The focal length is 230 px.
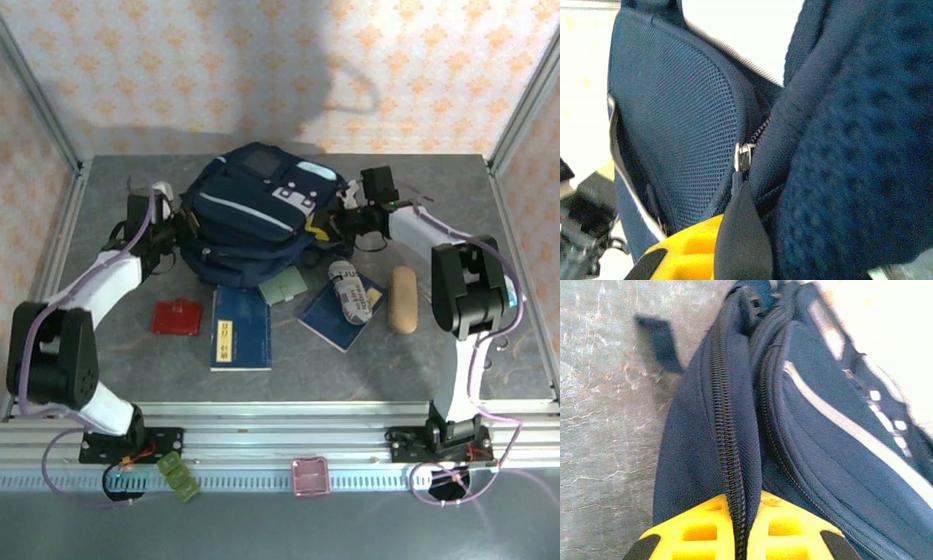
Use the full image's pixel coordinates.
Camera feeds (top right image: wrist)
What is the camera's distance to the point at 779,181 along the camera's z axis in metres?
0.08

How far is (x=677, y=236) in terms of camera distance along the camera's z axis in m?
0.07

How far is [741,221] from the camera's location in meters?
0.06

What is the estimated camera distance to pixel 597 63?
23.79 inches

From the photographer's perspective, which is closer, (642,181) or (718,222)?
(718,222)

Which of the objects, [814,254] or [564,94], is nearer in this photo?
[814,254]

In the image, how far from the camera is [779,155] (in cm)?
8.5

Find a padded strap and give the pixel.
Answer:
(864, 146)

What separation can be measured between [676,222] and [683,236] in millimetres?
102

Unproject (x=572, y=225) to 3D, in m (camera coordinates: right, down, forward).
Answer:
(-0.202, 0.100, 0.259)

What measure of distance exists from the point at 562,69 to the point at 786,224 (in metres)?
0.73

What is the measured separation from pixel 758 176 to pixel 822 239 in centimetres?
3.6

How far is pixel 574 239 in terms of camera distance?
28.2cm

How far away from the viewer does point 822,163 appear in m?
0.06

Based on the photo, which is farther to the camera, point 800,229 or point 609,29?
point 609,29

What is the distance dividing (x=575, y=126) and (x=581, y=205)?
42.5cm

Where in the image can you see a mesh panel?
[683,123]

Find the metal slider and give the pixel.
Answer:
(744, 156)

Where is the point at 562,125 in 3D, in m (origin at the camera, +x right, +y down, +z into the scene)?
(-0.483, -0.032, 0.583)

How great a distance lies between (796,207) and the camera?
63 millimetres
